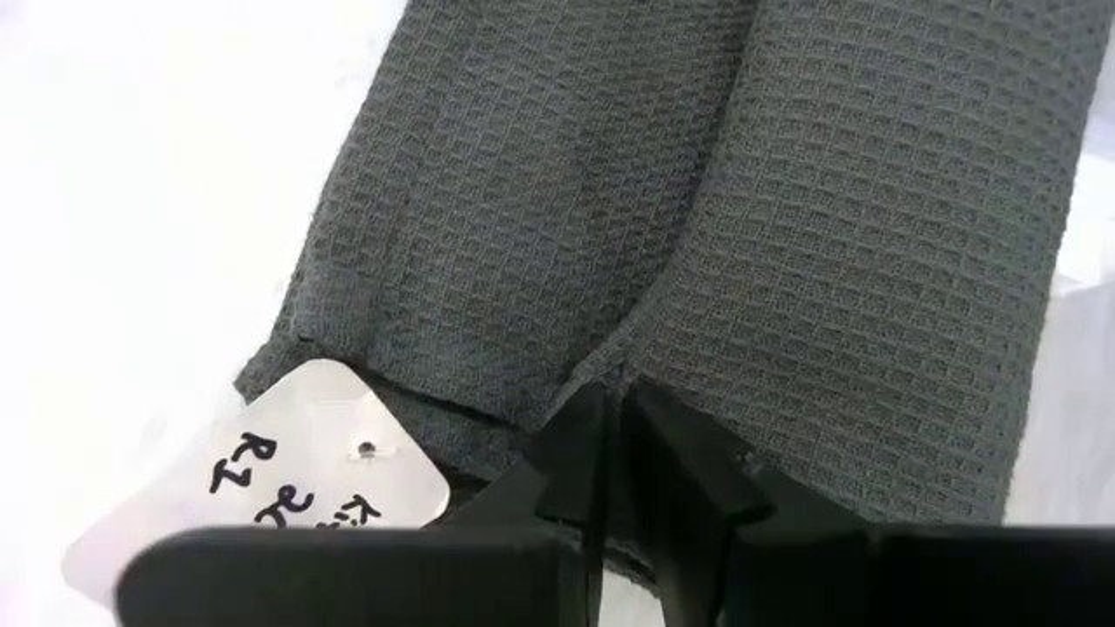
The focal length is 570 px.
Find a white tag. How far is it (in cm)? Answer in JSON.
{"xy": [316, 462], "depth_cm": 10.9}
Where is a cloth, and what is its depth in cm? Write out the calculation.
Pixel: (718, 197)
Edge pixels: (325, 191), (1051, 265)
Span in pixels = sqrt((1051 - 325)^2 + (265 - 191)^2) = 730 px
Physical span ≈ 13.9 cm
Depth = focal length * physical span / span in pixels = 570 * 13.9 / 730 = 10.9 cm
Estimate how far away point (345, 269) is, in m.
0.11
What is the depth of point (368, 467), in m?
0.11
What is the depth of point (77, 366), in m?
0.11
